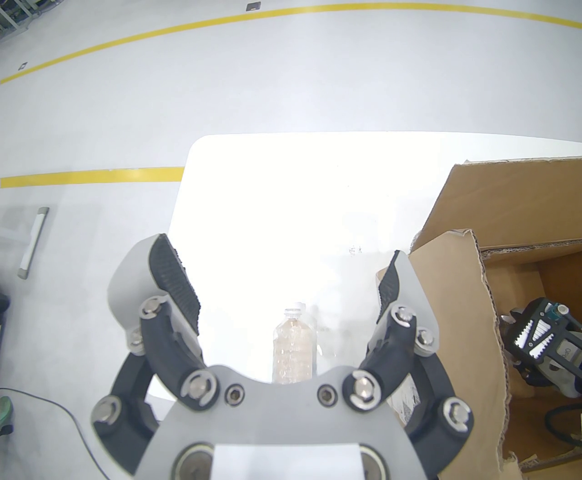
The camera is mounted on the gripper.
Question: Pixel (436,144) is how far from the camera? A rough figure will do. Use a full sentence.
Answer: Pixel (436,144) has a depth from the camera of 18 inches.

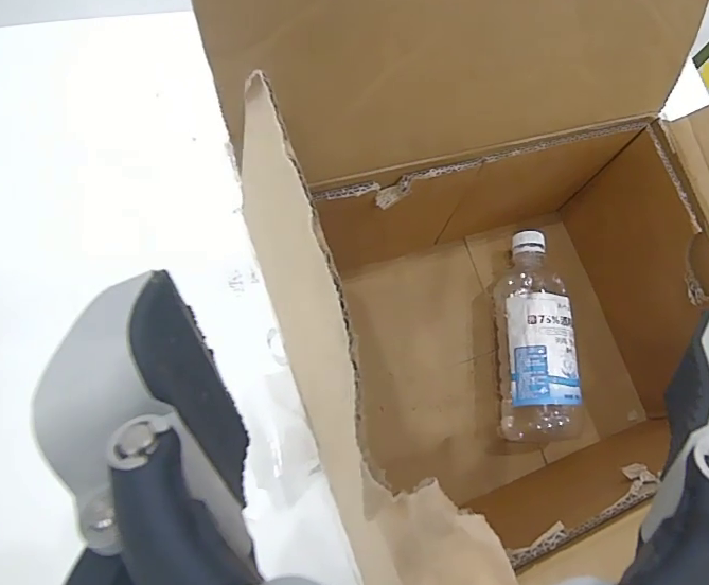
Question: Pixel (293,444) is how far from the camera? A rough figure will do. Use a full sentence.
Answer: Pixel (293,444) has a depth from the camera of 16 inches.

